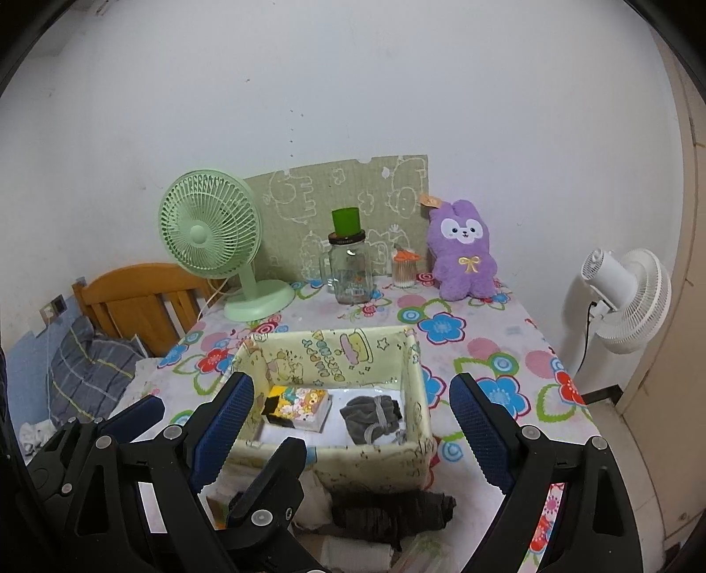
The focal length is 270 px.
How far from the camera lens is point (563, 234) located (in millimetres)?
546

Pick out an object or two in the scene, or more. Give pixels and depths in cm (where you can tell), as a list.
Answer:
- white floor fan (626,300)
- box (375,462): 16.9 cm
- purple plush (463,251): 48.9 cm
- dark cloth (392,511): 17.2 cm

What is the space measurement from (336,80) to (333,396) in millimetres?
616

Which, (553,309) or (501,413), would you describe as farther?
(553,309)

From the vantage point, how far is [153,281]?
2.323ft

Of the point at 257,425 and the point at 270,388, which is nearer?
the point at 257,425

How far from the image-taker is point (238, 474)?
0.176 m

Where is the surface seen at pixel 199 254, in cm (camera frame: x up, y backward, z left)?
(8.6, -43.1, 27.2)

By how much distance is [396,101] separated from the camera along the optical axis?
46.3 cm

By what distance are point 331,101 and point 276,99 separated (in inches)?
5.02

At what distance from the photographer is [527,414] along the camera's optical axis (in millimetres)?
257

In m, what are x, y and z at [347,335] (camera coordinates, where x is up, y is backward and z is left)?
(-0.037, -0.298, 0.004)

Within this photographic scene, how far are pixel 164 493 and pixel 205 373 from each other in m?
0.418

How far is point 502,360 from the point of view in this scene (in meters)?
0.346

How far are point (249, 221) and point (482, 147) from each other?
51.7 centimetres

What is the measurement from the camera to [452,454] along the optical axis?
0.783 feet

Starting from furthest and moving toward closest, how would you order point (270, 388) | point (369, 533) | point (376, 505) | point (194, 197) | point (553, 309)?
1. point (553, 309)
2. point (194, 197)
3. point (270, 388)
4. point (376, 505)
5. point (369, 533)

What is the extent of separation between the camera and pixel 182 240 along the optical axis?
419mm
